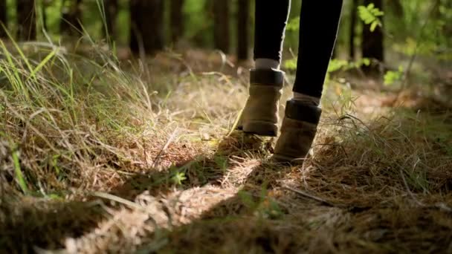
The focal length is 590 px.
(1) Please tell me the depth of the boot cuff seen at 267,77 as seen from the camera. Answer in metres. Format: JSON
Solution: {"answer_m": 1.63}
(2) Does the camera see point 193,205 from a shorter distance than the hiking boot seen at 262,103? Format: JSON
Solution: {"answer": true}
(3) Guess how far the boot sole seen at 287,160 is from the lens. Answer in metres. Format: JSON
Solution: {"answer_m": 1.54}
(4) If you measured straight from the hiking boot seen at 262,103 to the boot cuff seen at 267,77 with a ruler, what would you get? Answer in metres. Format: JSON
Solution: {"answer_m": 0.07}
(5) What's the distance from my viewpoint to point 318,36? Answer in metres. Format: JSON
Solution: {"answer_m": 1.50}
